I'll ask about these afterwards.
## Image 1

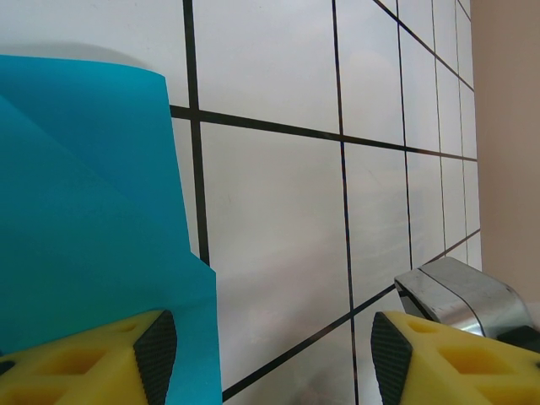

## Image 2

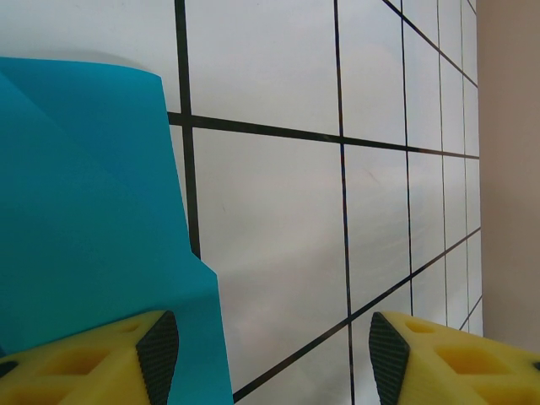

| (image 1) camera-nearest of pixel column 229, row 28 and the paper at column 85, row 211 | paper at column 85, row 211 |
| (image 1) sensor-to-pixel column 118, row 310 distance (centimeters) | 8.9 |
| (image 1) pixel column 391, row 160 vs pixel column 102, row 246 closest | pixel column 102, row 246 |
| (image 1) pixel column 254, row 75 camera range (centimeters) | 13.6 |
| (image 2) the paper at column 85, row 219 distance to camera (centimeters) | 7.9 |
